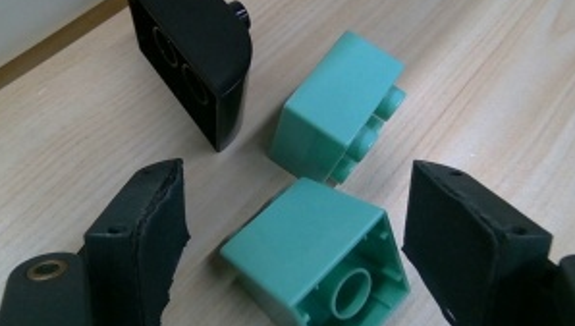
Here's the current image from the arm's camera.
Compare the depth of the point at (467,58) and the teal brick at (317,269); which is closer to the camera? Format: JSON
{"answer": "teal brick at (317,269)"}

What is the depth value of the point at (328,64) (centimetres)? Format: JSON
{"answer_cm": 11.1}

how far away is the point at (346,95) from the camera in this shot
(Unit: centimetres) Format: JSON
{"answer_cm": 10.8}

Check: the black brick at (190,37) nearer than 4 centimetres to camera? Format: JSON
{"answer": false}

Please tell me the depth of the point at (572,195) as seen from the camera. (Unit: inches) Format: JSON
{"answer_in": 5.7}

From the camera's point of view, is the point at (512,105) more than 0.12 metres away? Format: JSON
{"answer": true}

